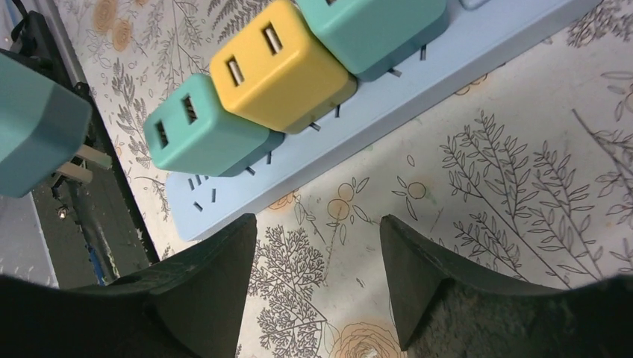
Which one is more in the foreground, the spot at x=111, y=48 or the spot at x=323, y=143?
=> the spot at x=323, y=143
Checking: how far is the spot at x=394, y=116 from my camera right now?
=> 0.140 m
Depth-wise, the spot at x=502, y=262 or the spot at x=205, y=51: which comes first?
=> the spot at x=502, y=262
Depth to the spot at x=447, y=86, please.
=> 0.134 m
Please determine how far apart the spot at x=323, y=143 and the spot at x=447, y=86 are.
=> 0.058 m
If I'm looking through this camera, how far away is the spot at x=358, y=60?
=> 0.117 m
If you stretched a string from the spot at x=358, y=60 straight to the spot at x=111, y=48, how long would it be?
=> 0.272 m
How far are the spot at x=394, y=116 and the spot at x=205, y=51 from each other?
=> 0.157 m
